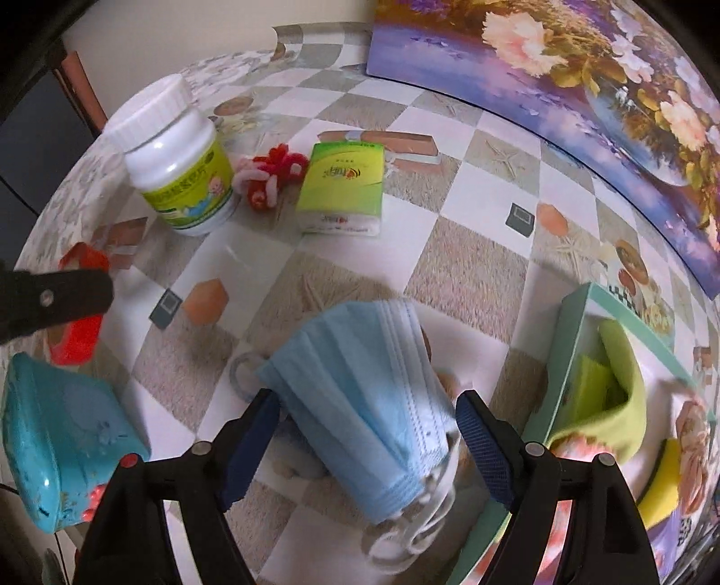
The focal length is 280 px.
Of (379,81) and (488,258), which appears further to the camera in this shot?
(379,81)

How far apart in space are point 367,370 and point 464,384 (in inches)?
2.19

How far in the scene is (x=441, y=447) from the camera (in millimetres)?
113

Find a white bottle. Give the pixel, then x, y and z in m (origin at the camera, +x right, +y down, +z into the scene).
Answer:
(180, 167), at (-0.095, -0.077, 0.104)

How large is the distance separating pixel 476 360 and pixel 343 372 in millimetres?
72

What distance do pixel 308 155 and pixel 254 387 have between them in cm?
16.6

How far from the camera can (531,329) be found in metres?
0.141

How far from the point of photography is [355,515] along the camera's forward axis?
0.112 meters

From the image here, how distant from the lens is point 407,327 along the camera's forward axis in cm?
11.8

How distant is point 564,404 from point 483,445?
2.46 inches

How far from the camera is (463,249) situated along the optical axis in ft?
0.511

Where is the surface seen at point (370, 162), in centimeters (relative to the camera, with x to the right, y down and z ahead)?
(0.3, -9.3, 14.8)

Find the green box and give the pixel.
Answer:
(572,360)

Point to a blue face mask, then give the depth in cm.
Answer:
[360,396], 10.8 cm

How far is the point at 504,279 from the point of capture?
150mm

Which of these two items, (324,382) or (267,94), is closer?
(324,382)

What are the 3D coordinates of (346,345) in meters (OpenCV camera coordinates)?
(-0.007, 0.012, 0.114)

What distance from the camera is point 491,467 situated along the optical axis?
0.075 m

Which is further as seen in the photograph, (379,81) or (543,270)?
(379,81)

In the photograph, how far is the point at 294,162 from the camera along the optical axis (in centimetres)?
15.5
